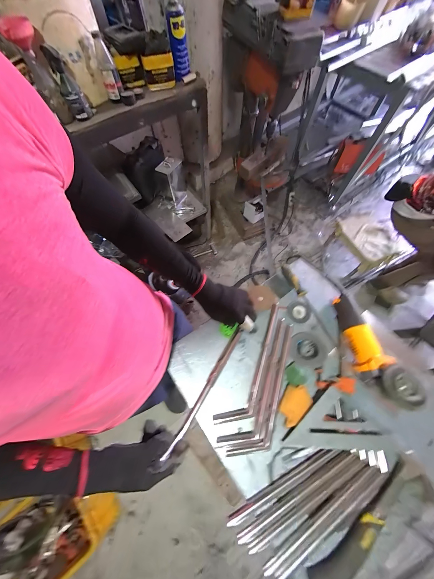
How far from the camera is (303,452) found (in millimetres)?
449

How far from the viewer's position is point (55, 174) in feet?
0.654

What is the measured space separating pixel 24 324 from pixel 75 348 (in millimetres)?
62

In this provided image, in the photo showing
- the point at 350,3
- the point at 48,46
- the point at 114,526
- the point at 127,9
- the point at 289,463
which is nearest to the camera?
the point at 289,463

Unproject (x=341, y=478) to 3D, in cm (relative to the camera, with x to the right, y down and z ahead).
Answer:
(27.3, 41.7, 43.0)

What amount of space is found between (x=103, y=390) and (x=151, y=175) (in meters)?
1.369

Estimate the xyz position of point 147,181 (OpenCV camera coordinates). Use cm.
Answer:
(-46.2, -71.2, 134.7)

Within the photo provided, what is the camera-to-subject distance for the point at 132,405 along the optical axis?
40.7 centimetres

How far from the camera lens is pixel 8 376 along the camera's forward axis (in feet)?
0.547

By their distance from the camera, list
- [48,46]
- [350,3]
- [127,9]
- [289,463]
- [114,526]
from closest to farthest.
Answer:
[289,463]
[48,46]
[127,9]
[114,526]
[350,3]

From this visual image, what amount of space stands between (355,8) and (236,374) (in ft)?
8.646

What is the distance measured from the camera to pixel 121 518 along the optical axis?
3.417ft

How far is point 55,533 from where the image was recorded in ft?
3.035

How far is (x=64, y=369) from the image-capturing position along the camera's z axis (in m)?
0.210

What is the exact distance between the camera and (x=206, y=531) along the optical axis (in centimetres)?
101.1

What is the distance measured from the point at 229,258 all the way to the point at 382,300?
1.218 m

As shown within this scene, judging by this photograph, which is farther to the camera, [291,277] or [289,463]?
[291,277]

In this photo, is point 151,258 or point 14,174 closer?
point 14,174

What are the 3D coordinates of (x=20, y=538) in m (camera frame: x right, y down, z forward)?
(-0.944, 1.202, 0.898)

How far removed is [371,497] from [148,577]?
1373 millimetres

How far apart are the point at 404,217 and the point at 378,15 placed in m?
1.648

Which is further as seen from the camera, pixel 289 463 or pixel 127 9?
pixel 127 9

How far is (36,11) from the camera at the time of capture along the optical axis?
1.930ft
